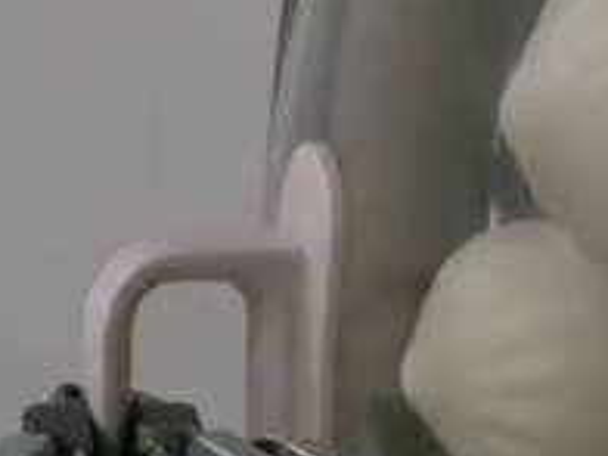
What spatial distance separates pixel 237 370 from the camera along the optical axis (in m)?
0.54

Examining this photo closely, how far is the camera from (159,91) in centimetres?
51.7

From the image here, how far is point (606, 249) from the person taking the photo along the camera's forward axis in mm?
229

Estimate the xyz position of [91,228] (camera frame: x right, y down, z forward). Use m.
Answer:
(-0.108, 0.000, 0.510)

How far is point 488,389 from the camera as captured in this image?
0.27 meters

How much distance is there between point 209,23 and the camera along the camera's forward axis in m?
0.52

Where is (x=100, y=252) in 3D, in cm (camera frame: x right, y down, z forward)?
(-10.3, 1.3, 51.2)

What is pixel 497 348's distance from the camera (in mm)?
270

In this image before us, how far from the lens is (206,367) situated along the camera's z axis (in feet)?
1.74

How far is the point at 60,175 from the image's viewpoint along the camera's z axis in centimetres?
50.6

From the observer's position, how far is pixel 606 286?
0.27 meters
